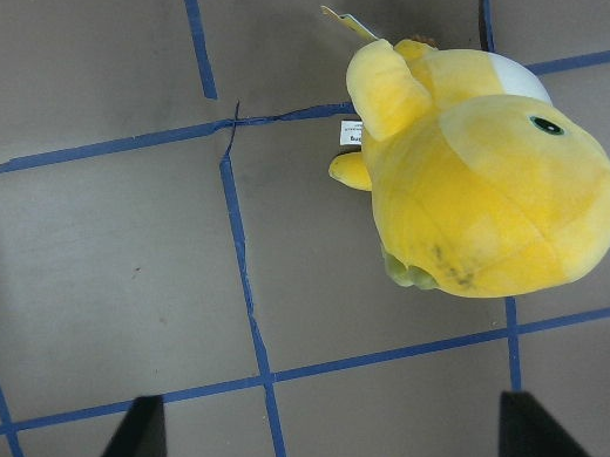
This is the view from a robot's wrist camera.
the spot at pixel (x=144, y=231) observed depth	46.4 cm
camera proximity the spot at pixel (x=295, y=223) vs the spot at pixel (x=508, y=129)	The spot at pixel (x=508, y=129)
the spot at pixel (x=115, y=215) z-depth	45.8 cm
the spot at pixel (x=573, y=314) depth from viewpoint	52.4 cm
